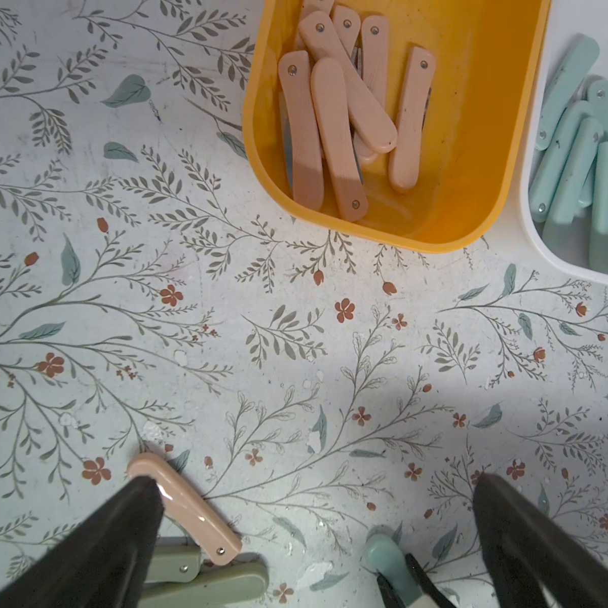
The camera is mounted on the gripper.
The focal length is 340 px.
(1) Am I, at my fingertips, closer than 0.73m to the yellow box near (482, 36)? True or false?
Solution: true
